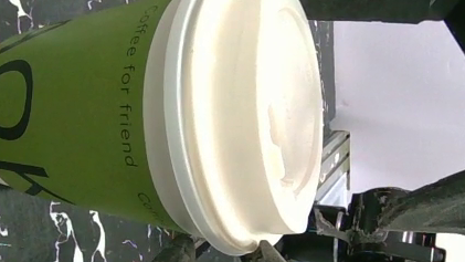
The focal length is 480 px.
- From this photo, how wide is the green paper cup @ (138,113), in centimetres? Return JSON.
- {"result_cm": 7}
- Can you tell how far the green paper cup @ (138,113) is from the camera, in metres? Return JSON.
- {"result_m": 0.12}
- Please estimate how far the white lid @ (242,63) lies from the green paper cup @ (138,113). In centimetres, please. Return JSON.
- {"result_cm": 3}
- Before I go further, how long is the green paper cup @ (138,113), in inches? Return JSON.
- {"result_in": 5}
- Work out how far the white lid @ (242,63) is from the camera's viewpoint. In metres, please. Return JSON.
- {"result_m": 0.12}
